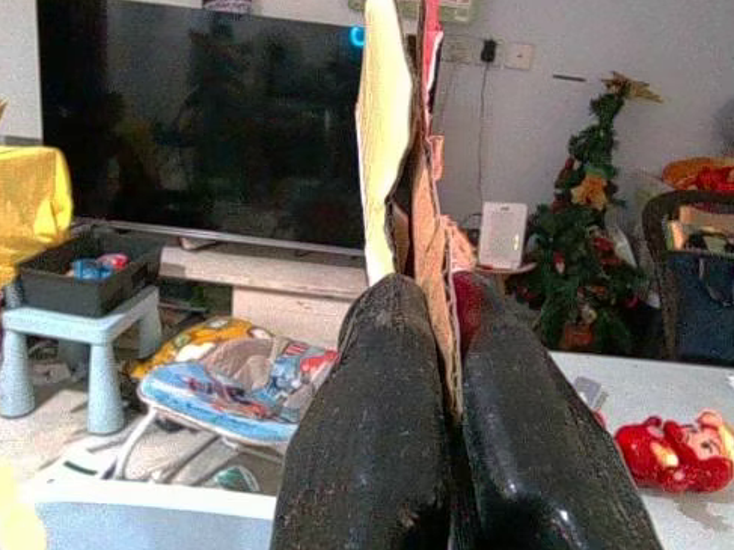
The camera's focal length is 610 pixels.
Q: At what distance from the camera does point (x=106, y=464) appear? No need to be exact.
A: About 139 cm
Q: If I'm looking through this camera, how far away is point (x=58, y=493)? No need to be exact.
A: About 45 cm
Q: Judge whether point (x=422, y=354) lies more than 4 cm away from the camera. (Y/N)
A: Y
